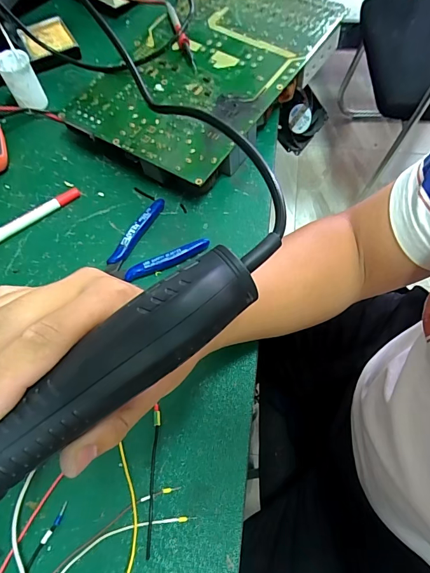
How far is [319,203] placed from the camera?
1.46 m

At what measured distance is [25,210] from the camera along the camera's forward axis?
44.5 centimetres

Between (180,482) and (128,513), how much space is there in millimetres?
47

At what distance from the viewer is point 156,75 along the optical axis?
49.2 cm

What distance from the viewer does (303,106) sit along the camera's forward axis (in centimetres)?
65.8

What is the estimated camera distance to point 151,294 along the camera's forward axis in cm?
16.2

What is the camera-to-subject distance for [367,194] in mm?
1279

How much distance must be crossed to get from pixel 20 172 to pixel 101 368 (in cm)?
39.8

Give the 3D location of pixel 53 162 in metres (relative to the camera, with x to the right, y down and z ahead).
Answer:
(-0.186, -0.135, 0.479)

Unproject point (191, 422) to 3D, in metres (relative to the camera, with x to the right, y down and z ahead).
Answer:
(-0.020, 0.122, 0.305)

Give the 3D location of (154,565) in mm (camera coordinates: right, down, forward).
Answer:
(-46, 216, 251)

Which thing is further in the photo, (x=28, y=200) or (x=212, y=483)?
(x=28, y=200)

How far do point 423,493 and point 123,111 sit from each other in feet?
1.65

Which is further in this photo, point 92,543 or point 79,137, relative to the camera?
point 79,137

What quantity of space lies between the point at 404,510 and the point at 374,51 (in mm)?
1265

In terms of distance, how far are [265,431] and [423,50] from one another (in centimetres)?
121.6

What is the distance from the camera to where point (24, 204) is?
448 mm

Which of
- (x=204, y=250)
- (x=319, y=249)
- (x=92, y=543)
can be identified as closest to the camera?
(x=92, y=543)

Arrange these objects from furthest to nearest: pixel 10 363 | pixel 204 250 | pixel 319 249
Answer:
pixel 204 250, pixel 319 249, pixel 10 363

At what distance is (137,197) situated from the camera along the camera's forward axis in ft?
1.45

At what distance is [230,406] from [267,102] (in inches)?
13.43

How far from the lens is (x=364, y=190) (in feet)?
4.25

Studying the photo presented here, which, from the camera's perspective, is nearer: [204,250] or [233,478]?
[233,478]
